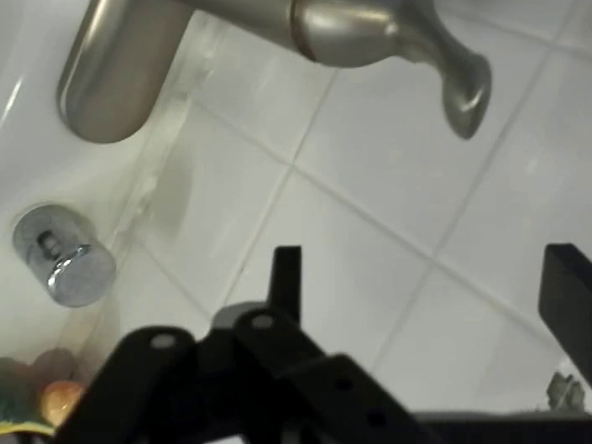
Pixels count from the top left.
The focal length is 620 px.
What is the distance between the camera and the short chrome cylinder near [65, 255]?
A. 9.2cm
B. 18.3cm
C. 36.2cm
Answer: C
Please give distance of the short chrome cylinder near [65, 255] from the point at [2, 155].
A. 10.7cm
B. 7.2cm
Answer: B
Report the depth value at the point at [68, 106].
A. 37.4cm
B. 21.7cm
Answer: A
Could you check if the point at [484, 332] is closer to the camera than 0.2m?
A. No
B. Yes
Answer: A
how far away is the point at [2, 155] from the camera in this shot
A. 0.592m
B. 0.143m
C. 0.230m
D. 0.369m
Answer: D
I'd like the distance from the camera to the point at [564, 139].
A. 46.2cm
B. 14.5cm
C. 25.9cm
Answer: C
